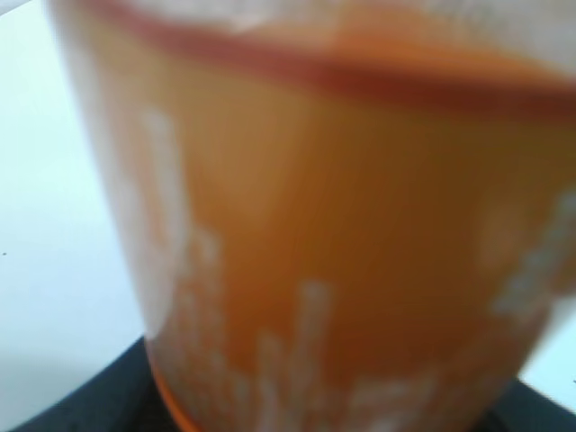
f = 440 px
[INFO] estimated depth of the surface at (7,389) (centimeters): 15
